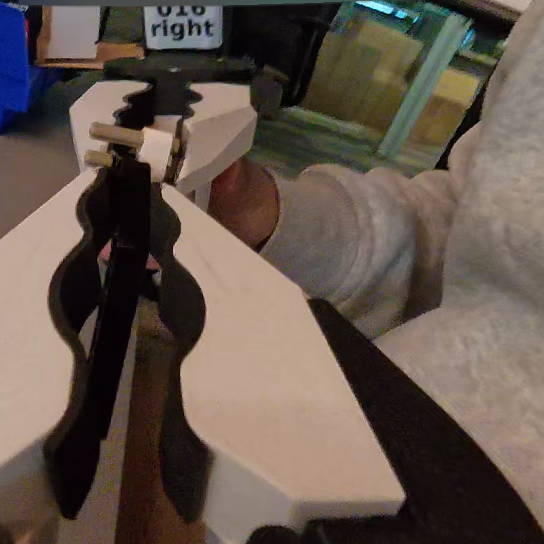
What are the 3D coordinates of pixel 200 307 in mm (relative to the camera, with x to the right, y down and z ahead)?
(-13, 5, 95)

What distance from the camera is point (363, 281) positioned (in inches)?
13.45

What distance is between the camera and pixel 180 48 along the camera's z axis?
28.7 cm

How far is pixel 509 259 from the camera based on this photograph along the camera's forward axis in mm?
238

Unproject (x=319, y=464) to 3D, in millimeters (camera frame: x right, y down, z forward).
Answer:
(4, 23, 73)

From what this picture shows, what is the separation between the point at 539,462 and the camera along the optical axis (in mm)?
197

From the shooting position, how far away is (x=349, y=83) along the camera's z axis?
452.6 centimetres

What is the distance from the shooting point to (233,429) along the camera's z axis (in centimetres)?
7.5

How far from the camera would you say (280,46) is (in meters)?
2.281

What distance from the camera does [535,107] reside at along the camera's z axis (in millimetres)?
248

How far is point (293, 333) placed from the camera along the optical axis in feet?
0.300
